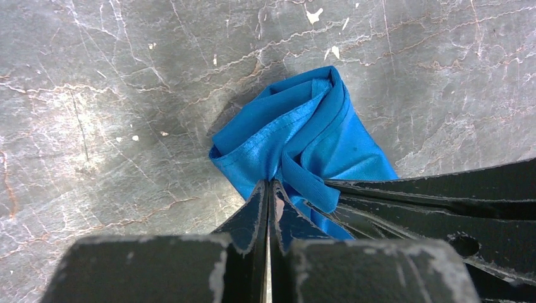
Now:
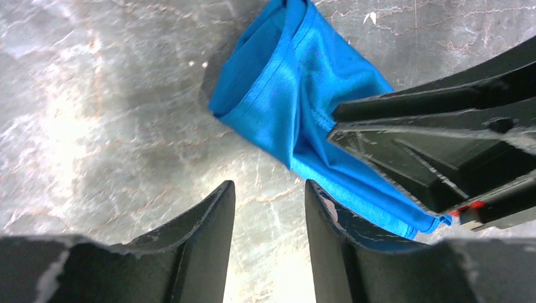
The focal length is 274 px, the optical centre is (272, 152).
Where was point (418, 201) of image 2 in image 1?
hidden
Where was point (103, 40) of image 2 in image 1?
[7, 133]
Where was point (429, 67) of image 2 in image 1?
[413, 92]
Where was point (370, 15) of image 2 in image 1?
[332, 50]
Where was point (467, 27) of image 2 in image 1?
[455, 42]
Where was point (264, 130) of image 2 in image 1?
moved
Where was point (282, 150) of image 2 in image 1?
moved
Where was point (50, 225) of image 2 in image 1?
out of view
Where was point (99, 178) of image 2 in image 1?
[29, 274]
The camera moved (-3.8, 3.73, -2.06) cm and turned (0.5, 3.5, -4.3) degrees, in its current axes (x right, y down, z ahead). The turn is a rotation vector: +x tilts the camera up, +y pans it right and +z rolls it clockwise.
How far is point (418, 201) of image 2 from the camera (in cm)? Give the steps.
In image 1: hidden, so can't triangulate
Depth: about 16.1 cm
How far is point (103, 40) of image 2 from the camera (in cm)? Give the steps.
In image 1: (7, 133)
Lens distortion: small
With the camera's turn undone = (7, 133) rotated by (-0.5, -3.5, 4.3) degrees = (-25, 113)
Disparity in x = -25 - 103 = -128 px
Pixels from centre = -25 - 272 = -297 px
Depth = (focal length * move right - pixels from centre * move ahead) / disparity = (274 * (-3.8) - (-297) * (-2.06)) / (-128) = (-1041.2 - 611.82) / (-128) = -1653.02 / (-128) = 12.9 cm
